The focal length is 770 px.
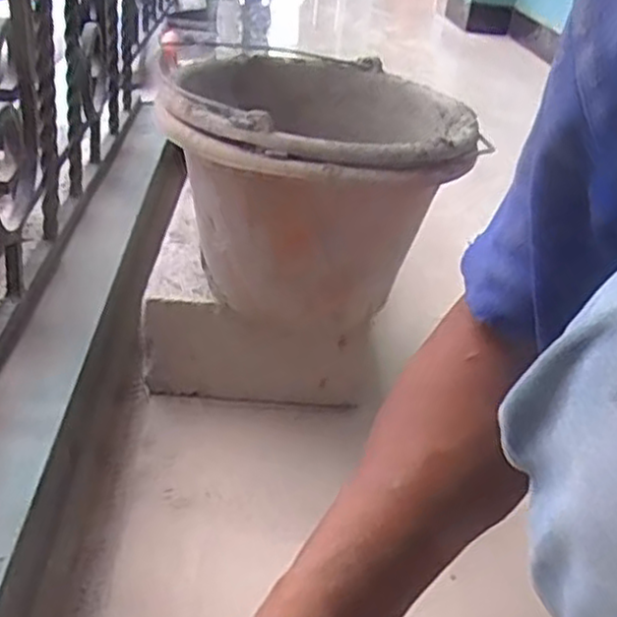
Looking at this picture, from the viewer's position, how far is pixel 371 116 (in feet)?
2.276

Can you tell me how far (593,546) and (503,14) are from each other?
9.108 ft

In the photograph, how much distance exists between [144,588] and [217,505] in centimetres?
8.9

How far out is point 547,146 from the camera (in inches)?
11.34

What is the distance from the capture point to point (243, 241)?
57.1 centimetres

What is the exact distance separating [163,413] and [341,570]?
373 millimetres

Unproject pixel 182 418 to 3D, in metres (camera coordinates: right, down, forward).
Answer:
(-0.110, 0.096, 0.678)

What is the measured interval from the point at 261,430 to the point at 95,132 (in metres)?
0.468

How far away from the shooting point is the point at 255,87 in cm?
68.4

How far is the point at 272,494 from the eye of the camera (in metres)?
0.600

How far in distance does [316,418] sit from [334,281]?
6.41 inches

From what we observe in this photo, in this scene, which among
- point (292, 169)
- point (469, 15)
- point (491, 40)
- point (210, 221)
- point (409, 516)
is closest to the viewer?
point (409, 516)

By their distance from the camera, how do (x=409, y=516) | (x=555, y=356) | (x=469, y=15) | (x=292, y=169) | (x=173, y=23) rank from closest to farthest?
1. (x=555, y=356)
2. (x=409, y=516)
3. (x=292, y=169)
4. (x=173, y=23)
5. (x=469, y=15)

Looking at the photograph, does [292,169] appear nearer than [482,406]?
No

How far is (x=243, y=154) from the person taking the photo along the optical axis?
505 millimetres

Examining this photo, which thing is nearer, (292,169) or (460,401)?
(460,401)

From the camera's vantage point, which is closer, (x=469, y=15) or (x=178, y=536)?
(x=178, y=536)

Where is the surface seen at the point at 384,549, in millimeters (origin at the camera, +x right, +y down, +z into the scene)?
(35, 110, 355)

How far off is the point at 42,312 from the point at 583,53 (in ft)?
1.585

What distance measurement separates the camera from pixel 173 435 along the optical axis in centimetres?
65.5

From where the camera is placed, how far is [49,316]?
0.619 meters

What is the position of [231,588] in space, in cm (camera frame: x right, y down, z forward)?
(-5.1, 18.7, 52.3)

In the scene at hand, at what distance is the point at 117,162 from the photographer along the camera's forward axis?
0.934 metres
